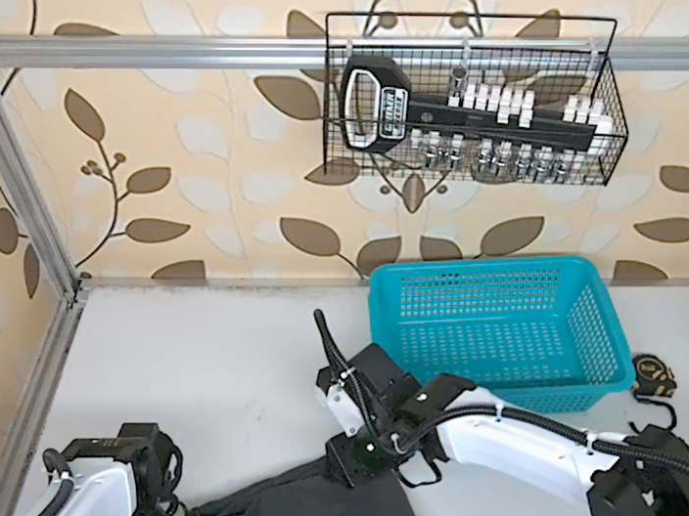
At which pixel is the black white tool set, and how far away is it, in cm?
(379, 111), 86.6 cm
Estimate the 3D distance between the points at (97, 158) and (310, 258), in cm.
36.3
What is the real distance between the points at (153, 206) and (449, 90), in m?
0.535
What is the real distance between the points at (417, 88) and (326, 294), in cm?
43.7
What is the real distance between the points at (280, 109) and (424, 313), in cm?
38.3
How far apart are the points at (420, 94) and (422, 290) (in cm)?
35.2
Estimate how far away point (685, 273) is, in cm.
124.8
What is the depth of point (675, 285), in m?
1.238
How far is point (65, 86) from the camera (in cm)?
99.7
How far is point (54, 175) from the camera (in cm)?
109.7
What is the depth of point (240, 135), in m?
1.038
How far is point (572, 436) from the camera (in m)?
0.600
